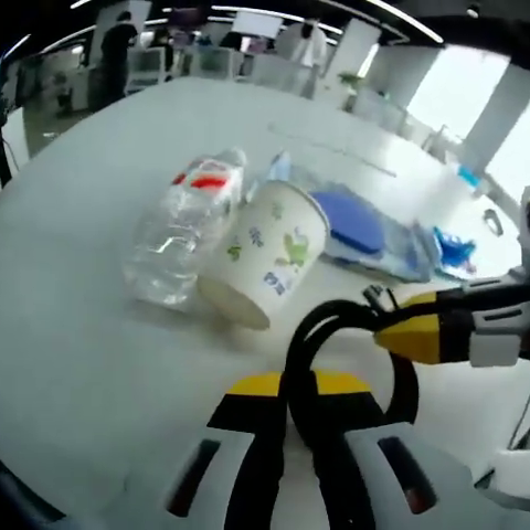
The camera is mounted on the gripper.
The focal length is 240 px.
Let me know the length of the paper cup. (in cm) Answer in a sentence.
I'd say 9.5 cm.
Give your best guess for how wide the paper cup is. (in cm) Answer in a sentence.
I'd say 5.2 cm.
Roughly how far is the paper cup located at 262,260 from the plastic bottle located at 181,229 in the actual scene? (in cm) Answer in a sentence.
I get 5.7 cm.
